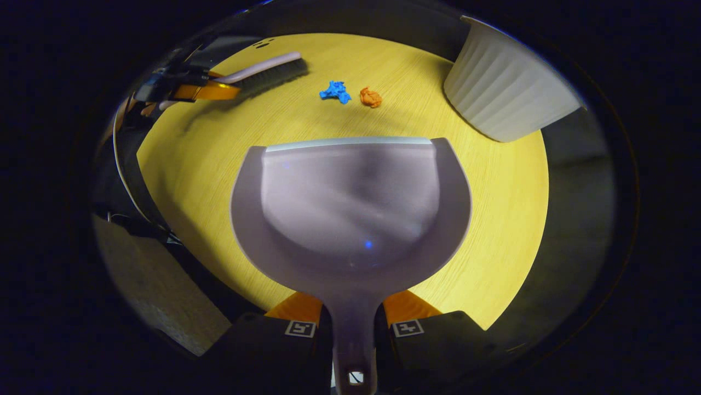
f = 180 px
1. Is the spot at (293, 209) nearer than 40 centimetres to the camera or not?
yes
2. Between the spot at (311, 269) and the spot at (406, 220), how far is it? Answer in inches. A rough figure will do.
4 inches
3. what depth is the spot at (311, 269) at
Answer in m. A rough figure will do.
0.14 metres
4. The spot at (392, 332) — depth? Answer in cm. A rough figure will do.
6 centimetres
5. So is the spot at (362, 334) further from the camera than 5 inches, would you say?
no
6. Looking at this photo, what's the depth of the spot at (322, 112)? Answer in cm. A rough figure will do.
23 centimetres
